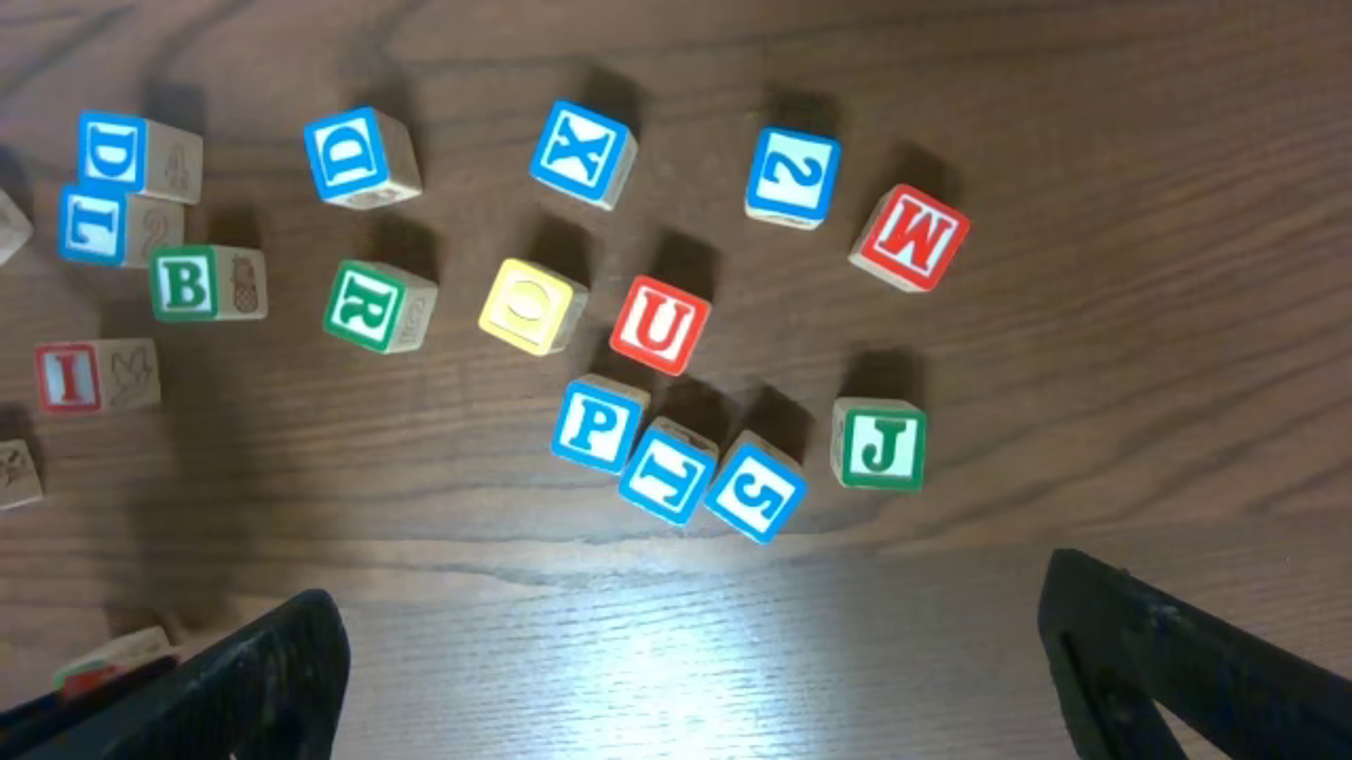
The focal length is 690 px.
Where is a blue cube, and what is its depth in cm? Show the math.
Pixel: (588, 146)
Edge pixels: (568, 192), (601, 117)
Apparent size = sqrt((601 - 568)**2 + (192 - 117)**2) = 82 px
Real size ~ 3.0 cm
Distance = focal length * real size / apparent size = 690 * 3.0 / 82 = 25.2 cm
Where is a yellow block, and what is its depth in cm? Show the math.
Pixel: (537, 298)
Edge pixels: (515, 346), (549, 271)
Apparent size = sqrt((549 - 515)**2 + (346 - 271)**2) = 82 px
Real size ~ 3.2 cm
Distance = focal length * real size / apparent size = 690 * 3.2 / 82 = 26.9 cm
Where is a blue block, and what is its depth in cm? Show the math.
Pixel: (795, 165)
Edge pixels: (783, 223), (801, 134)
Apparent size = sqrt((801 - 783)**2 + (223 - 134)**2) = 91 px
Real size ~ 3.2 cm
Distance = focal length * real size / apparent size = 690 * 3.2 / 91 = 24.3 cm
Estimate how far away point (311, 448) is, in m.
0.314
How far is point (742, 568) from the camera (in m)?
0.298
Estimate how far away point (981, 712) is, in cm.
29.4
